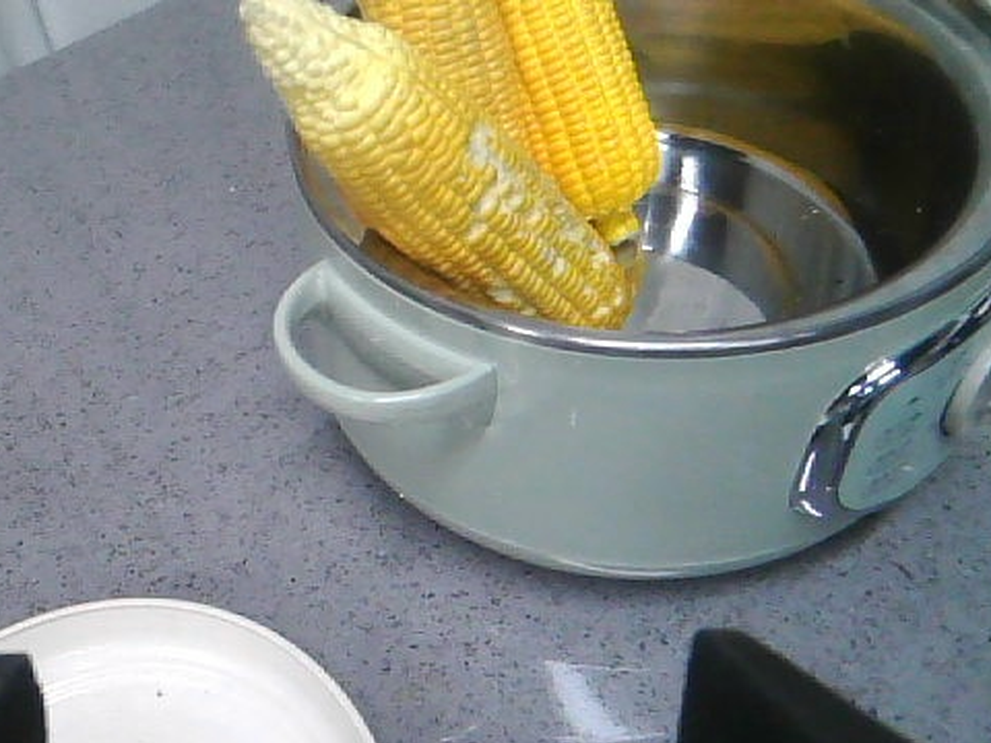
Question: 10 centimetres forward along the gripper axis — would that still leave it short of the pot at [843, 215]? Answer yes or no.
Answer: yes

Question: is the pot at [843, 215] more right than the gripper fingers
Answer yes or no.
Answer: yes

